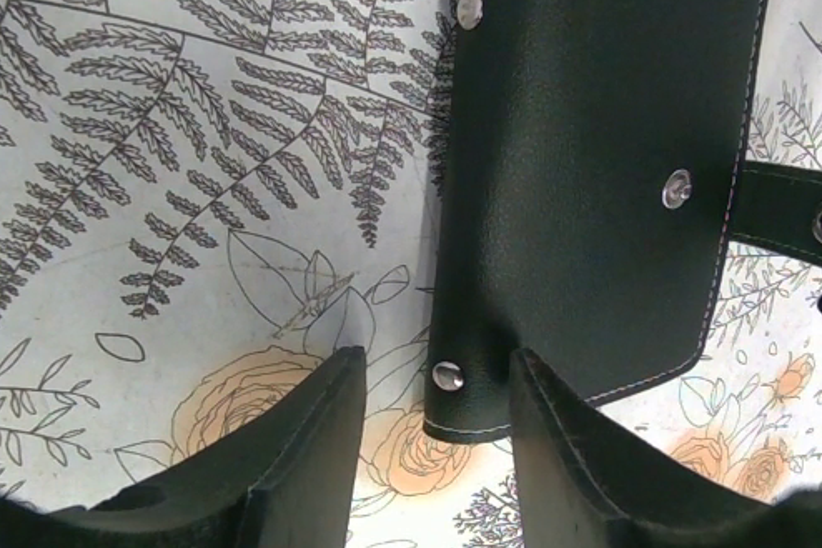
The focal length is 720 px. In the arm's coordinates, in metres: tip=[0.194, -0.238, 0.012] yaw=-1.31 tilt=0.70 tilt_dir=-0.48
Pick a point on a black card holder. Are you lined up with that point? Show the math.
Black card holder: pixel (603, 190)
Spot straight below the gripper: (437, 362)
Error right in the picture ~ 0.037 m
Error up in the picture ~ 0.033 m
Picture right, in the arm's axes = (cos(yaw), sin(yaw)) = (cos(-1.31), sin(-1.31)) = (0.258, -0.966)
Picture up, in the arm's axes = (-sin(yaw), cos(yaw)) = (0.966, 0.258)
Move = error right * picture right + error up * picture up = 0.037 * (0.258, -0.966) + 0.033 * (0.966, 0.258) = (0.041, -0.027) m
New position = tip + move = (0.194, -0.238) + (0.041, -0.027) = (0.235, -0.265) m
Distance to move = sqrt(0.041**2 + (-0.027)**2) = 0.049 m
Lined up (within 0.02 m)? 0.049 >= 0.02, so no
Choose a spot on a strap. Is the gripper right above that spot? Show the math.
Strap: pixel (804, 210)
Spot straight below the gripper: (437, 362)
Error right in the picture ~ 0.081 m
Error up in the picture ~ 0.027 m
Picture right, in the arm's axes = (cos(yaw), sin(yaw)) = (cos(-1.31), sin(-1.31)) = (0.258, -0.966)
Picture up, in the arm's axes = (-sin(yaw), cos(yaw)) = (0.966, 0.258)
Move = error right * picture right + error up * picture up = 0.081 * (0.258, -0.966) + 0.027 * (0.966, 0.258) = (0.047, -0.071) m
New position = tip + move = (0.194, -0.238) + (0.047, -0.071) = (0.241, -0.309) m
Distance to move = sqrt(0.047**2 + (-0.071)**2) = 0.085 m
Lined up (within 0.02 m)? 0.085 >= 0.02, so no
